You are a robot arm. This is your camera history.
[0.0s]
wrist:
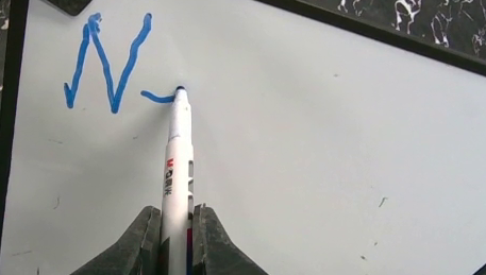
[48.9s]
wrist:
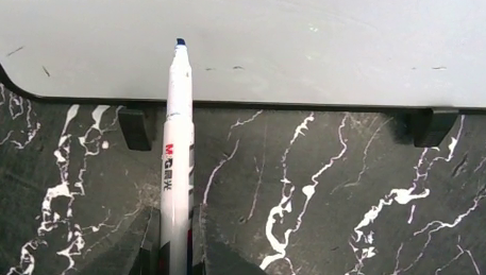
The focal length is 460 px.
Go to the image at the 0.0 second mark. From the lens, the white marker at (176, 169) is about 6 in away.
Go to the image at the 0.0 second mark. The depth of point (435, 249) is 11 in.
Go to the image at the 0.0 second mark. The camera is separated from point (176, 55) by 7 in.
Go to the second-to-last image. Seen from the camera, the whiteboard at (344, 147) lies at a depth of 9 in.
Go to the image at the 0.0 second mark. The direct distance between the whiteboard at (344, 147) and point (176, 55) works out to 4 in.
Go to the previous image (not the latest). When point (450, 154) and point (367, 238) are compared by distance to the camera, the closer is point (450, 154).
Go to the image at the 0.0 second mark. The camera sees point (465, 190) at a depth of 10 in.
